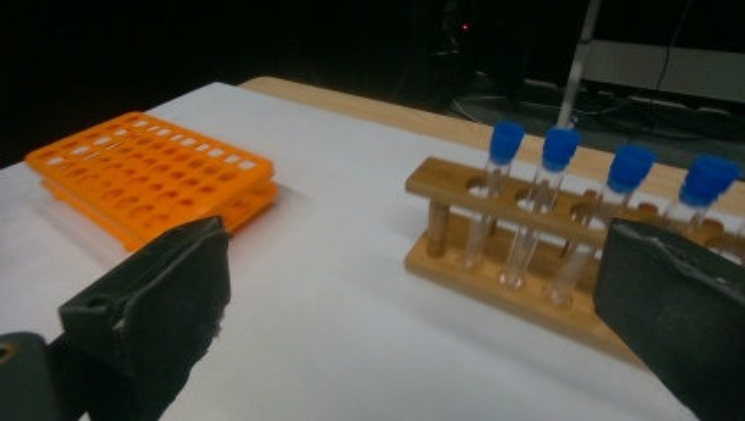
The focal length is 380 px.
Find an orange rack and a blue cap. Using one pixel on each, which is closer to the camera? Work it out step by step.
Orange rack: pixel (148, 176), depth ≈ 33.6 cm
Blue cap: pixel (635, 158), depth ≈ 17.4 cm
Comparison: 17.4 < 33.6
Closer: blue cap
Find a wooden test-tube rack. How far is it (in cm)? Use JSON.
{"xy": [443, 179], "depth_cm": 23.8}
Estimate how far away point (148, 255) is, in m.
0.069
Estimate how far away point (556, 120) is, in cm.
175.8
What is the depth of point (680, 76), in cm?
132.6
